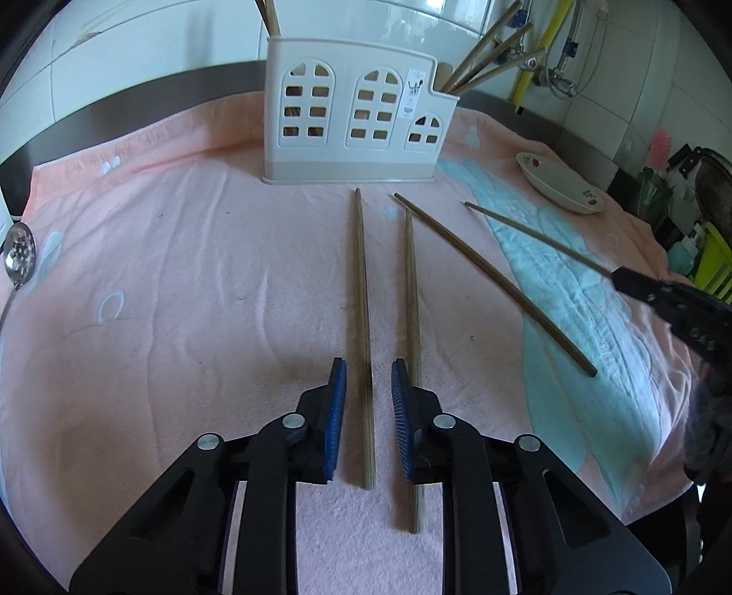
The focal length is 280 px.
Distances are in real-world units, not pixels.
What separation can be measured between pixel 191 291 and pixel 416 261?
6.12 inches

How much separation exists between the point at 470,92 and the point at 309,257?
40.1cm

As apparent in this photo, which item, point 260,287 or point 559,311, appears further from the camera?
point 559,311

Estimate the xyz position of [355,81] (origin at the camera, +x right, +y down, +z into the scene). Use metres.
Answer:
(-0.011, -0.180, 0.186)

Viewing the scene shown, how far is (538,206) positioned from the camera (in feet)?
1.108

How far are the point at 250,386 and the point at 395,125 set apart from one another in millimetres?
246

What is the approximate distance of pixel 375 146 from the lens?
244mm

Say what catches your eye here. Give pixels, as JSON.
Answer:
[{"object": "slotted spoon", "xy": [18, 252]}]

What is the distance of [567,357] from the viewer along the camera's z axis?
0.169 meters

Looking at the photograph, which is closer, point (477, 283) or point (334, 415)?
point (334, 415)

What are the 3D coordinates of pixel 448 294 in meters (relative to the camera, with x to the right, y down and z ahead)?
(0.054, -0.001, 0.186)

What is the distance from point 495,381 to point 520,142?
0.479 m

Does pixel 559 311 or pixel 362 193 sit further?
pixel 362 193

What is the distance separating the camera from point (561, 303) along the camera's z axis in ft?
0.673

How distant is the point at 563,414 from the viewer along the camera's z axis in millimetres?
138

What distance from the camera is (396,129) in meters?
0.235

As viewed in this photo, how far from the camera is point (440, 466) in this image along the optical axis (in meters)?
0.064

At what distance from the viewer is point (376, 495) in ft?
0.329
